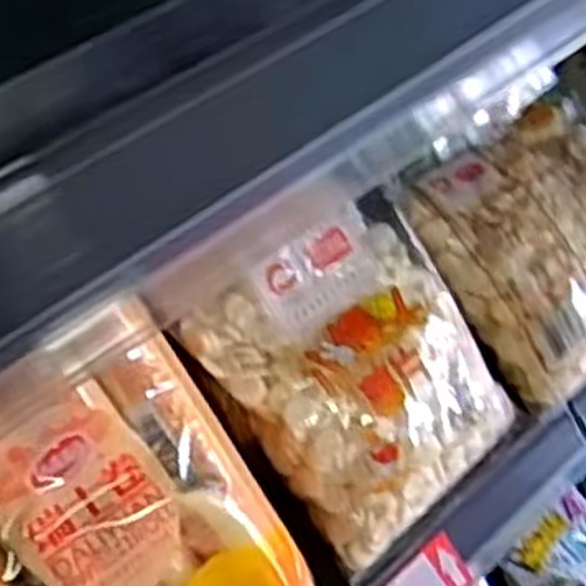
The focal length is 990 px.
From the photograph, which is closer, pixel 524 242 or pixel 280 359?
pixel 280 359

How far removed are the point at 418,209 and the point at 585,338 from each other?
0.13 m

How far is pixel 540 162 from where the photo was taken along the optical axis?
61.0 centimetres

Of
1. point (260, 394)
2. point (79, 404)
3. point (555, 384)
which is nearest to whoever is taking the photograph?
point (79, 404)

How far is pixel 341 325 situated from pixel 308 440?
2.50 inches

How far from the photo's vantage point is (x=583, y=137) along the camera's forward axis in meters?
0.63

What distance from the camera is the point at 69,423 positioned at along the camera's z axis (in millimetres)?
438

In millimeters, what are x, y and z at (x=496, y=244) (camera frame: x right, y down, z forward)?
(121, -29, 582)

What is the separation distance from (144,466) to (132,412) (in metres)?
0.03

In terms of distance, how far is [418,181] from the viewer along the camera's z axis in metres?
0.60

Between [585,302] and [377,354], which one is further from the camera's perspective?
[585,302]

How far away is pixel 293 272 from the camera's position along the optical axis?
0.53 m

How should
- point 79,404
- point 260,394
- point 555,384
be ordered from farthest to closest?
1. point 555,384
2. point 260,394
3. point 79,404

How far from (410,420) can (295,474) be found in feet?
0.23

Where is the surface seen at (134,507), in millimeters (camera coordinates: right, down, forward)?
(-69, 95, 448)

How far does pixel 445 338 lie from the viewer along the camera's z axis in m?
0.55

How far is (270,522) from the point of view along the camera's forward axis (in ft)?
1.60

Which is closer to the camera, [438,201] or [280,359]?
[280,359]

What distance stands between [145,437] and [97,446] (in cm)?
2.3

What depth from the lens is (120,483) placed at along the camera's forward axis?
0.45 m

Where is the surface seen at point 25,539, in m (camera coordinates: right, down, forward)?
(-0.110, 0.103, 0.430)

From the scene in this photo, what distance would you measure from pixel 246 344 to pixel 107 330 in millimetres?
94

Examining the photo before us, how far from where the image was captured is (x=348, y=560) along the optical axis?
1.749 ft
